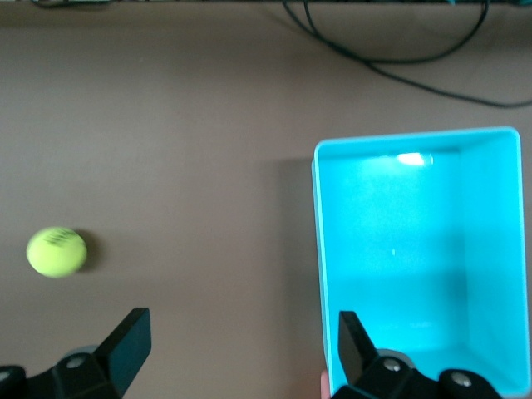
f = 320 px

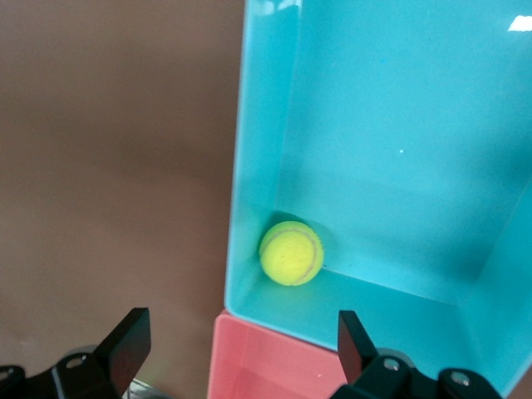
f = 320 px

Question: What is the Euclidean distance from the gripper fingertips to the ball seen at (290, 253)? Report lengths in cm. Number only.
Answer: 14.6

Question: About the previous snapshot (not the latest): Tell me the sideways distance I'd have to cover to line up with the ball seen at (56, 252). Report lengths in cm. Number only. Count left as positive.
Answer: 27.0

